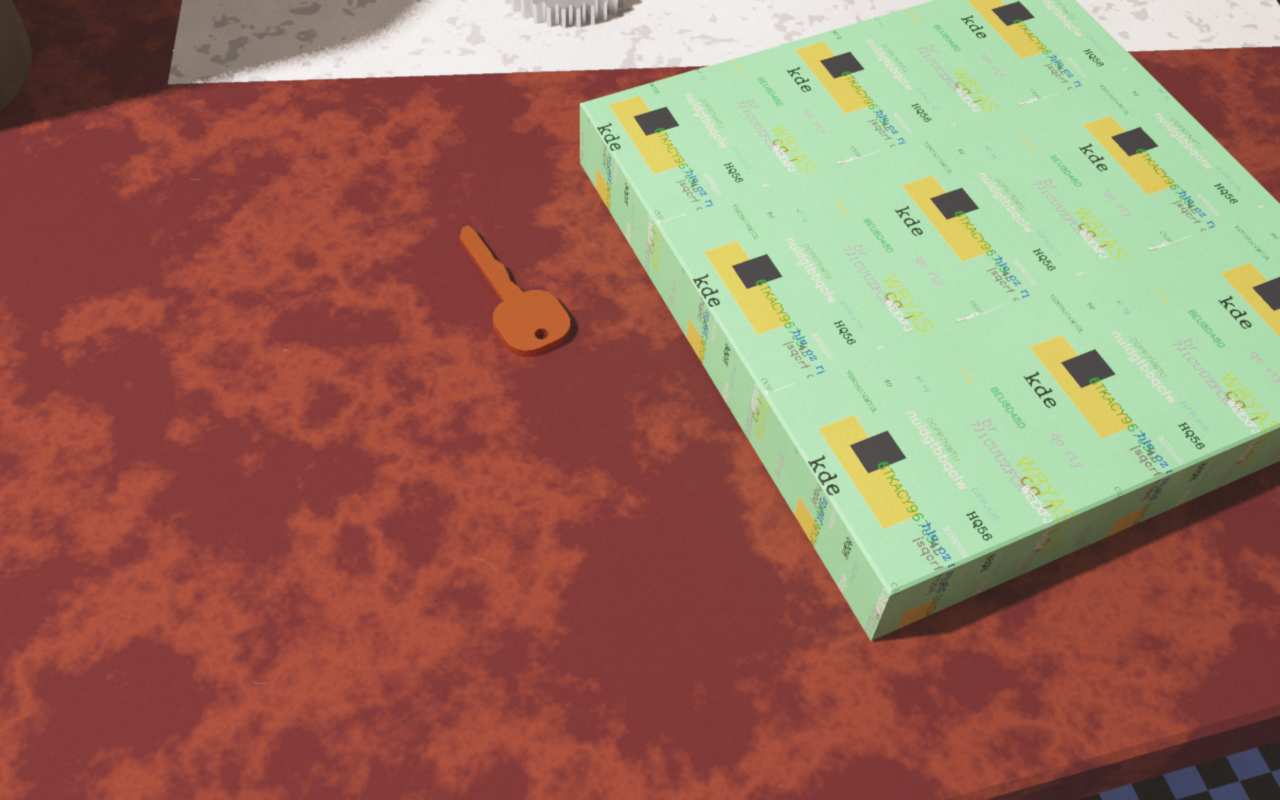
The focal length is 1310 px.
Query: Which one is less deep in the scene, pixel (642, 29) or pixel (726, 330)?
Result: pixel (726, 330)
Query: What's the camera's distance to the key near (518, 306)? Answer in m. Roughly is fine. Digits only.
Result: 0.37
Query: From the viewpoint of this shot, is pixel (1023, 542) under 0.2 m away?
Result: No
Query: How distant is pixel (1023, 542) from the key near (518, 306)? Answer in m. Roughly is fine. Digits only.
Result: 0.15
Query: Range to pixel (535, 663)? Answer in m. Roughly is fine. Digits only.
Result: 0.32
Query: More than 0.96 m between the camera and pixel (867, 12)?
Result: No
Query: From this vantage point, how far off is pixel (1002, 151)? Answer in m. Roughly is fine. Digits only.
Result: 0.38
